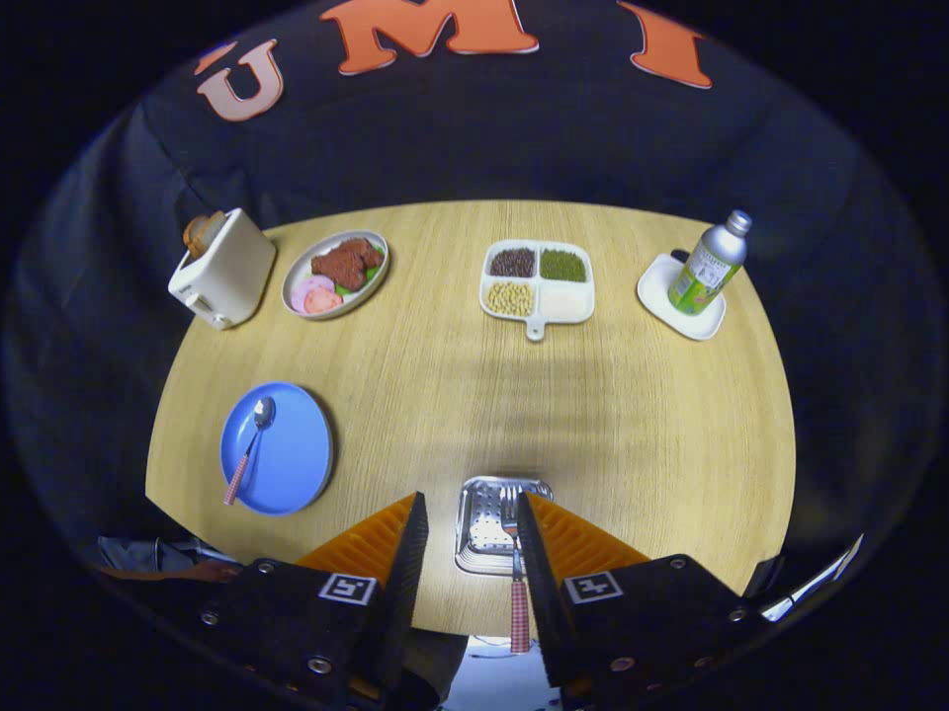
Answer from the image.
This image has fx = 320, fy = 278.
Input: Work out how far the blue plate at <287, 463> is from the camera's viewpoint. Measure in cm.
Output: 35.6 cm.
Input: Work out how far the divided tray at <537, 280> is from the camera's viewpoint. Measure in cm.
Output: 41.5 cm.
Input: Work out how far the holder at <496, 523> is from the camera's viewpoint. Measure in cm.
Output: 28.6 cm.
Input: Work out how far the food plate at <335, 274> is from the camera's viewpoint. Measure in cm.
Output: 47.5 cm.
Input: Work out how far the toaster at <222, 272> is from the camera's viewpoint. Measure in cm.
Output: 39.5 cm.
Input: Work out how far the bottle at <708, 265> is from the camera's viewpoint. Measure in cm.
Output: 27.6 cm.
